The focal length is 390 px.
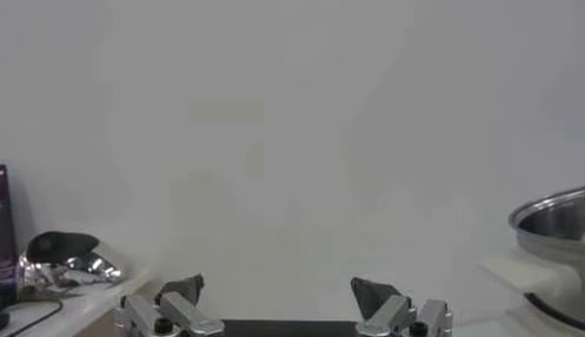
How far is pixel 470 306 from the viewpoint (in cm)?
68.1

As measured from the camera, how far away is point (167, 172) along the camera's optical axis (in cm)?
73.9

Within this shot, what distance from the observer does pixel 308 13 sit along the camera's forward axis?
0.719m

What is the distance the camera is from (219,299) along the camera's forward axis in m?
0.727

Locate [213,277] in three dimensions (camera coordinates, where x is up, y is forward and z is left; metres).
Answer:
(-0.210, 0.729, 0.153)

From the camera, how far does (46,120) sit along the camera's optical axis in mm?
771

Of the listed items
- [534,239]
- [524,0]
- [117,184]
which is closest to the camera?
[534,239]

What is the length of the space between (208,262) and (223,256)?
0.031m

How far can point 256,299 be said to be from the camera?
720 mm

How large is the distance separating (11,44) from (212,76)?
0.450 metres

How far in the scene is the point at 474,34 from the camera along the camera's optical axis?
68.9 cm

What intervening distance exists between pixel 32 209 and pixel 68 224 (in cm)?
9.2

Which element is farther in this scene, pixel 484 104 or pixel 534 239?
pixel 484 104

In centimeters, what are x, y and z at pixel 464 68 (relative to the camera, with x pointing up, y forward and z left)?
(16.7, 68.9, -28.9)

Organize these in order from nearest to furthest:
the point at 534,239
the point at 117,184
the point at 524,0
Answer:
the point at 534,239, the point at 524,0, the point at 117,184

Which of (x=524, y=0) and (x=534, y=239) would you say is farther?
(x=524, y=0)

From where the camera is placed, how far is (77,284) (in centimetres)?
67.0

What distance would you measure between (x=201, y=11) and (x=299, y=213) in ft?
1.385

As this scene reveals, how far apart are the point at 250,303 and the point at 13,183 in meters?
0.564

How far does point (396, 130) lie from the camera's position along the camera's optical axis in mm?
698

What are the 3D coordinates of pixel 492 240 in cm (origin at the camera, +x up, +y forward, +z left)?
(-12.4, 68.0, -34.0)

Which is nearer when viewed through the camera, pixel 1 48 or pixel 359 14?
pixel 359 14

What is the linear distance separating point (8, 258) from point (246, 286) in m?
0.497
